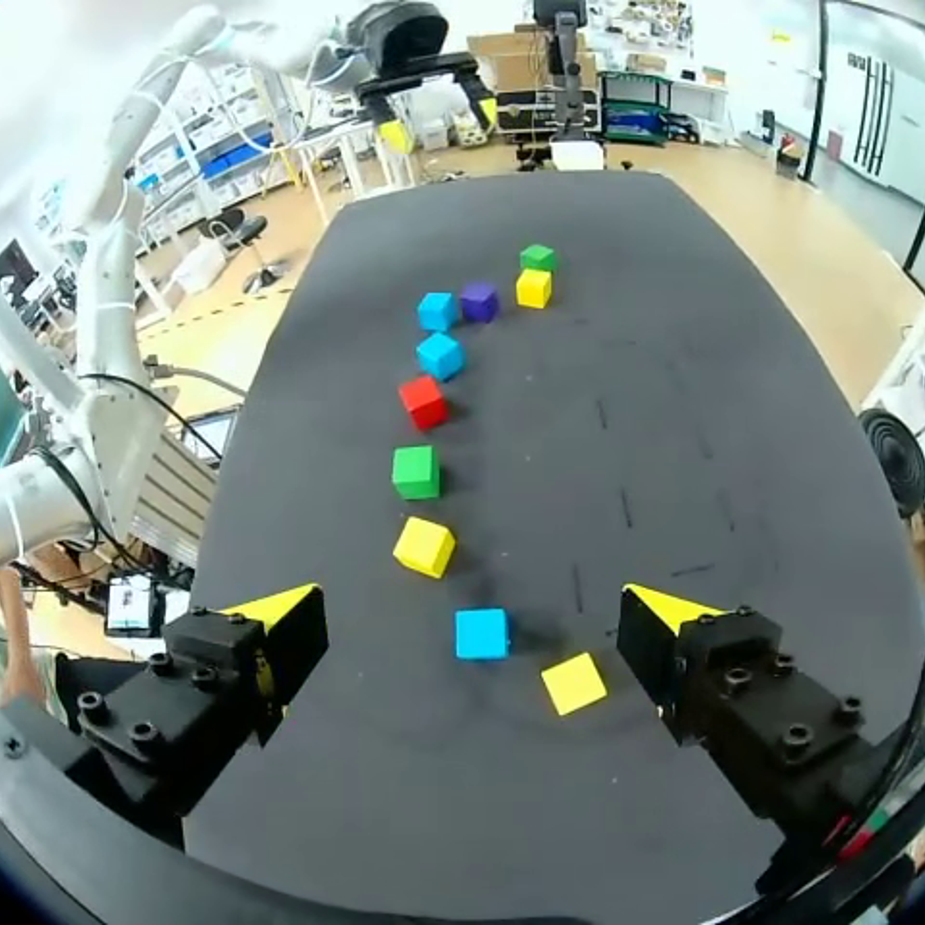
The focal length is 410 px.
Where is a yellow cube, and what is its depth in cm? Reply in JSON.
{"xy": [424, 548], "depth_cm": 26.5}
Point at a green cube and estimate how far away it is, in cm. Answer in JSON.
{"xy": [417, 463], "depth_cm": 30.3}
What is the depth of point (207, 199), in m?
2.65
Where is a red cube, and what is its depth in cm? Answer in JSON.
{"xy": [424, 403], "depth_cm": 33.4}
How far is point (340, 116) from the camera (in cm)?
176.2
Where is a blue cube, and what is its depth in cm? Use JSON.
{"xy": [480, 627], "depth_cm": 23.2}
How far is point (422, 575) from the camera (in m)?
0.29
